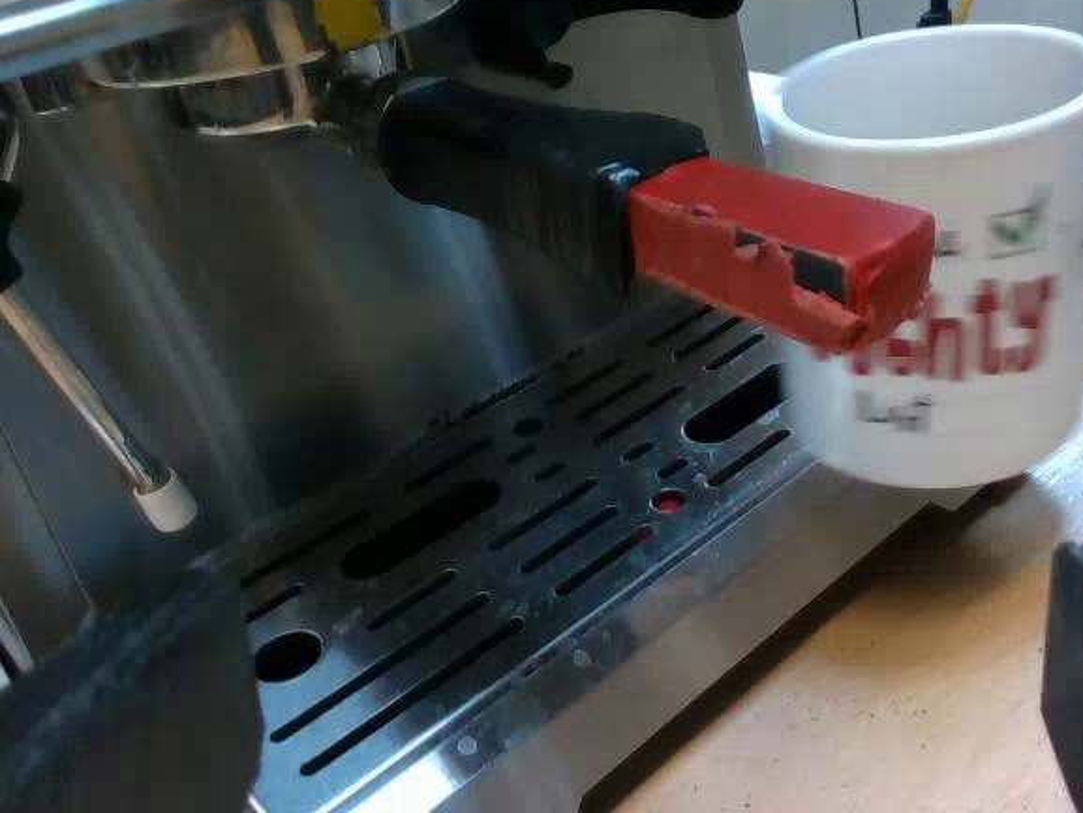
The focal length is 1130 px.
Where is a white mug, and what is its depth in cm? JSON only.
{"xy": [1023, 410], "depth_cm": 30.7}
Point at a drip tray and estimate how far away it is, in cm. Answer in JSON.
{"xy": [509, 567], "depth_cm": 32.4}
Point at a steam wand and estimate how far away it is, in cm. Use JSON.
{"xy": [92, 419], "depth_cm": 30.5}
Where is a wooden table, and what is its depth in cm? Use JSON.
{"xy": [903, 680], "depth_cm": 33.9}
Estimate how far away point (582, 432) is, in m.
0.381
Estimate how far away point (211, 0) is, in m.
0.193
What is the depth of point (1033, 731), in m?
0.318
